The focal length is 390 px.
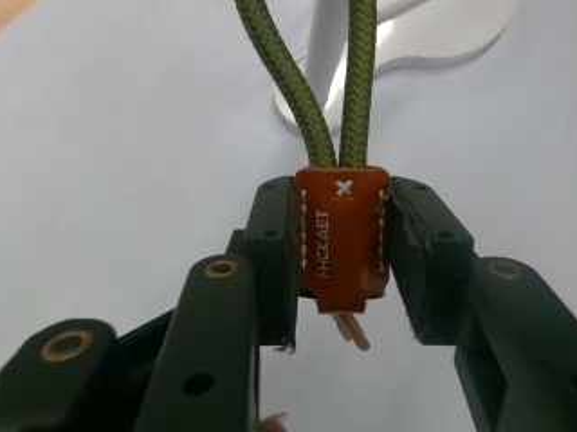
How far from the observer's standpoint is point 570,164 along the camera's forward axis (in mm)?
295

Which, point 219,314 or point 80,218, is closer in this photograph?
point 219,314

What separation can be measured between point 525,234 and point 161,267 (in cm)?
26.7

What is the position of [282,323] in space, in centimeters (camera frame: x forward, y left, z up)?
(8.2, 0.1, -2.2)

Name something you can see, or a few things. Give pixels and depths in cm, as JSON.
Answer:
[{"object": "white stand", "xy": [404, 40], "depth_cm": 28.7}, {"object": "table", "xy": [114, 134], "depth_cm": 27.8}]

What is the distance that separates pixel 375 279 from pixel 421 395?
205 millimetres

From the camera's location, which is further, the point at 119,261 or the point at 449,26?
the point at 449,26

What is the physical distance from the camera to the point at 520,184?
0.290 m

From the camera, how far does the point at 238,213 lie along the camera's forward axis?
0.903ft

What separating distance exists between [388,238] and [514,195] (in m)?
0.240

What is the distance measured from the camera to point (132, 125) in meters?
0.279

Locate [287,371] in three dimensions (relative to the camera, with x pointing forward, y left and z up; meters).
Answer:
(0.263, 0.000, -0.105)

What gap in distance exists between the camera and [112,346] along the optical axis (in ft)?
0.206

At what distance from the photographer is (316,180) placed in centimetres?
9.8

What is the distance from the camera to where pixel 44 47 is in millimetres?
283

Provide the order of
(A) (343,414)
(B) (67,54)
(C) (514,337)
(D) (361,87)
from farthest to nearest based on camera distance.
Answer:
(B) (67,54)
(A) (343,414)
(D) (361,87)
(C) (514,337)

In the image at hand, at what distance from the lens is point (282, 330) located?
0.082m

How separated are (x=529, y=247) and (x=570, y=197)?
56 millimetres
